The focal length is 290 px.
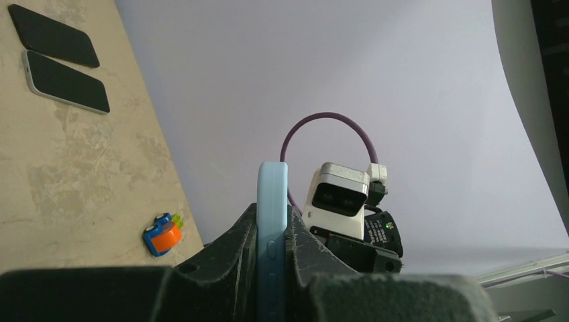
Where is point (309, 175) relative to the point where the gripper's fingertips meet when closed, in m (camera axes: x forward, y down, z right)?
(0.625, 0.007, 0.063)

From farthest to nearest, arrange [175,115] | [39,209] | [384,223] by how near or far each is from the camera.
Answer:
[175,115]
[39,209]
[384,223]

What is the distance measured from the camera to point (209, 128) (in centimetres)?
77.6

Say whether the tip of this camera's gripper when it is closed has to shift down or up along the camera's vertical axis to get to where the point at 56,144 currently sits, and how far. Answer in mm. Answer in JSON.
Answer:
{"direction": "up", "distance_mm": 53}

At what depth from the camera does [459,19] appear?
71.4cm

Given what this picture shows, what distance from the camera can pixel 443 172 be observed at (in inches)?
29.66

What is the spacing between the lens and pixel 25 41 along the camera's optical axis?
43.0cm

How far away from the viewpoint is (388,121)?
2.455 ft

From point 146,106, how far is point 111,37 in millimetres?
170

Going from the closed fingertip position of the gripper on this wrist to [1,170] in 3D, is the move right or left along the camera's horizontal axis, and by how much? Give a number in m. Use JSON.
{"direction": "left", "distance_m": 0.343}

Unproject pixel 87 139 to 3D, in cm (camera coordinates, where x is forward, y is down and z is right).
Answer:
(49.4, -4.1, -34.9)

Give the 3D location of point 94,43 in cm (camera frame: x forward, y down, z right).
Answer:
(59.2, -25.0, -40.3)

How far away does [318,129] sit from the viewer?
0.760 metres

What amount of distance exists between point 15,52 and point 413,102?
78.8cm

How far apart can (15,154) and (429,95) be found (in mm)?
820

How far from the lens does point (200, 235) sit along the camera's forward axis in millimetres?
814

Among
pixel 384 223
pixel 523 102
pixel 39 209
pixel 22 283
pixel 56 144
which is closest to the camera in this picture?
pixel 22 283

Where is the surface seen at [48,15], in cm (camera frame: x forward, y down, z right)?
(49.6, -25.8, -41.8)

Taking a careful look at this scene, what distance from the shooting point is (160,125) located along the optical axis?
0.781 m

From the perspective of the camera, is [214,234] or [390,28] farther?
[214,234]

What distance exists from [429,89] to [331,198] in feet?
2.058

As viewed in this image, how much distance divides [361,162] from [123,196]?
21.86 inches

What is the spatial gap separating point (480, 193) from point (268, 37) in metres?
0.690

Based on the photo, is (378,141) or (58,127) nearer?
(58,127)

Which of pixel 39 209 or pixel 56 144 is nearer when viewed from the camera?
pixel 39 209

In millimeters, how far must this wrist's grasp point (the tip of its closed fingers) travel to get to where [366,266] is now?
133

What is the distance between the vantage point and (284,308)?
10.1 centimetres
